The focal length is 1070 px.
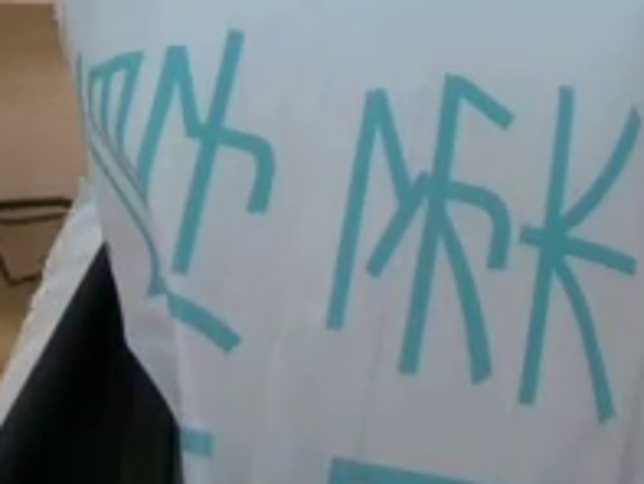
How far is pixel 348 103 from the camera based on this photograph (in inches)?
2.99

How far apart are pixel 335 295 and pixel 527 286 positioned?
0.013m

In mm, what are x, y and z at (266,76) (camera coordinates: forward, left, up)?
(77, 4, 12)

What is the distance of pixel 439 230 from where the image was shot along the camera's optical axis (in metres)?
0.075

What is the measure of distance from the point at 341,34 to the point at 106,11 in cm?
2.0

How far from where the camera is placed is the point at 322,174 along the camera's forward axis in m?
0.076

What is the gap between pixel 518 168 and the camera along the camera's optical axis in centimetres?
7.5

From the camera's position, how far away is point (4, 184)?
2.153ft

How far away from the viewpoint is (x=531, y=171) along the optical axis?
0.246ft

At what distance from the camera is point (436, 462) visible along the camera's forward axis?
7.4 centimetres

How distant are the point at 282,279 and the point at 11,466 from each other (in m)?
0.027

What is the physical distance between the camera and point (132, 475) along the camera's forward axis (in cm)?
8.2

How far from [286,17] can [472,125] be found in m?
0.016

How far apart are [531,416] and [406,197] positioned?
0.057ft

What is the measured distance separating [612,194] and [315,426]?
27 millimetres

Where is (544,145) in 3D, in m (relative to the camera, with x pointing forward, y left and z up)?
(0.075, -0.015, 0.007)

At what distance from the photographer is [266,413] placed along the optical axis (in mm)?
76

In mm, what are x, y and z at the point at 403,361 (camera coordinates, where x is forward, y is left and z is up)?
(74, -6, -8)
